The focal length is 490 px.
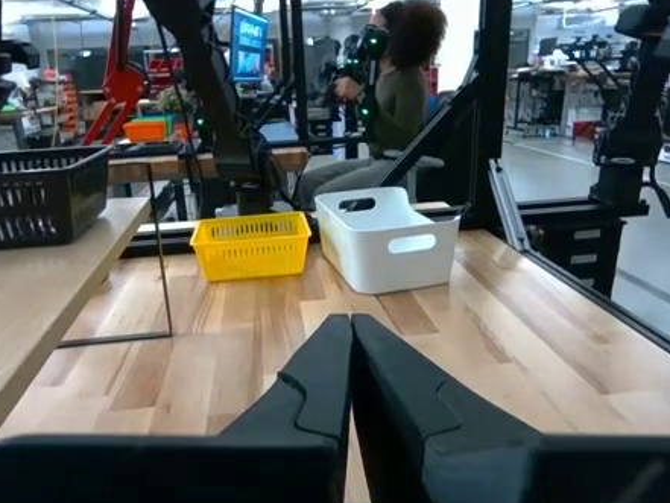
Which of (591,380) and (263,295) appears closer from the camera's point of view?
(591,380)

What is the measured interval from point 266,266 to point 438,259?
220mm

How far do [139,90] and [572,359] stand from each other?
1.917ft

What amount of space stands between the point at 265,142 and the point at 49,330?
54.4 centimetres

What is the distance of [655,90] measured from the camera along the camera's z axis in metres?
0.756

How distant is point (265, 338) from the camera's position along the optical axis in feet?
1.642

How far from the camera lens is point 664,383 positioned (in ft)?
1.353

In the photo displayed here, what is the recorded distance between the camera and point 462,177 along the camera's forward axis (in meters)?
0.813

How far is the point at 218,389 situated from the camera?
0.418 meters

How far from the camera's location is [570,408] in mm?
387

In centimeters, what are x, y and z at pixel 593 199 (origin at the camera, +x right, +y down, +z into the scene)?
(44.7, -9.0, 87.1)

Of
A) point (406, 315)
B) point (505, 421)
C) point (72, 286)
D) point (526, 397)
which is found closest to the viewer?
point (505, 421)

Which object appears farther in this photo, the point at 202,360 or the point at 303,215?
the point at 303,215

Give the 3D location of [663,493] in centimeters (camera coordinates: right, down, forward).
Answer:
(2.4, 1.8, 3.7)

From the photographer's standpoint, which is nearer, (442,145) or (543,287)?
(543,287)

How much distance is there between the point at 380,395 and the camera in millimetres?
77

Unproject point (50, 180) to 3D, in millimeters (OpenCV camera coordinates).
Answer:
(-196, -49, 328)

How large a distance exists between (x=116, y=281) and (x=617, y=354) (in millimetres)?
588

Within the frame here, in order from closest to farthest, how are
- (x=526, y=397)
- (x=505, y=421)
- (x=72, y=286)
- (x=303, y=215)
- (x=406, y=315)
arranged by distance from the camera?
(x=505, y=421), (x=72, y=286), (x=526, y=397), (x=406, y=315), (x=303, y=215)

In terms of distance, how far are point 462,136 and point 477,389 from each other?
48.8 centimetres

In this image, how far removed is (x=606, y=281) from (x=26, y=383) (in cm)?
90.4

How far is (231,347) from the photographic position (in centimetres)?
48.3

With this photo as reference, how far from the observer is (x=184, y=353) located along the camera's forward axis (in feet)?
1.565
